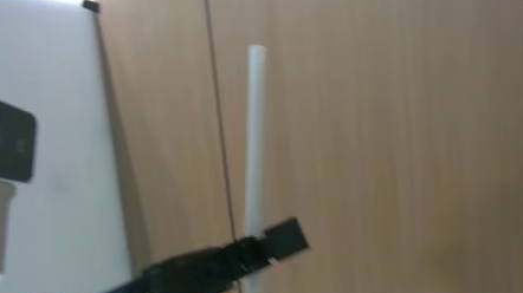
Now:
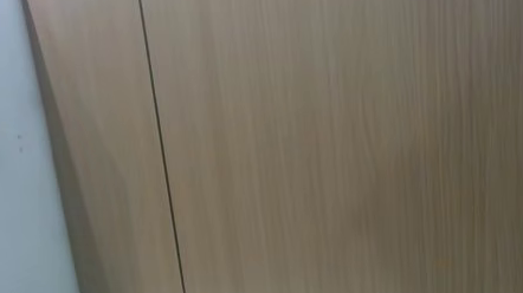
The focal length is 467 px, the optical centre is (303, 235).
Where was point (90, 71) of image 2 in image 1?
[158, 102]
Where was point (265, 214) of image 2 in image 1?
[331, 251]
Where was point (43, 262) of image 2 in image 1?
[104, 286]
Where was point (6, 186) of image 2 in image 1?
[73, 211]
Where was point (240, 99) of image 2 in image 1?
[309, 133]
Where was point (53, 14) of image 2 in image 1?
[126, 48]
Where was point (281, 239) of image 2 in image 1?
[346, 277]
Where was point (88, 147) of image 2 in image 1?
[152, 175]
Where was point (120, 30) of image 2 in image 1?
[188, 62]
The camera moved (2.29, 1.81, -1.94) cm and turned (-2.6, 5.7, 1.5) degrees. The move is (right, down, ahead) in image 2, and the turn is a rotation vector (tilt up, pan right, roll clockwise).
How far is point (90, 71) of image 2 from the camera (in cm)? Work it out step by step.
Same point in image 1: (158, 102)
Lens distortion: small
Corrected for the turn = (158, 102) rotated by (2.6, -5.7, -1.5) degrees = (99, 78)
Disparity in x = 99 - 90 = 9 px, too small to triangulate
Depth ≈ 71.8 cm
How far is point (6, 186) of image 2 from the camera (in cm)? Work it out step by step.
Same point in image 1: (73, 211)
Lens distortion: small
Corrected for the turn = (73, 211) rotated by (2.6, -5.7, -1.5) degrees = (10, 195)
Disparity in y = 195 - 186 = 9 px, too small to triangulate
Depth ≈ 80.2 cm
